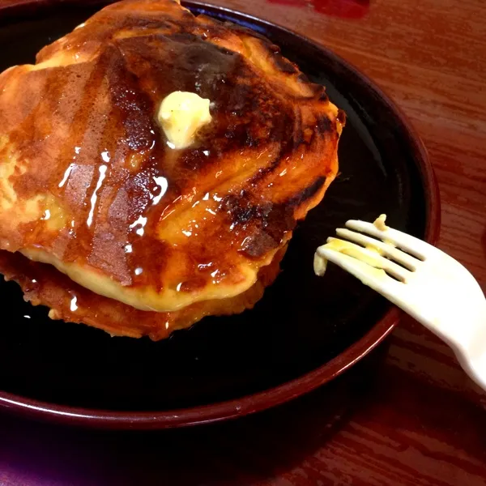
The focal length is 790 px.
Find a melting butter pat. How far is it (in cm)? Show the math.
Pixel: (183, 117)
Endpoints: (170, 147), (193, 93)
Span in the image = sqrt((193 - 170)^2 + (147 - 93)^2) = 59 px
Actual span ≈ 2.2 cm
Distance from the camera = focal length * actual span / span in the image = 790 * 2.2 / 59 = 29.5 cm
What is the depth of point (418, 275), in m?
0.302
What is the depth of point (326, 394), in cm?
31.0
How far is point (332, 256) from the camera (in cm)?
31.0
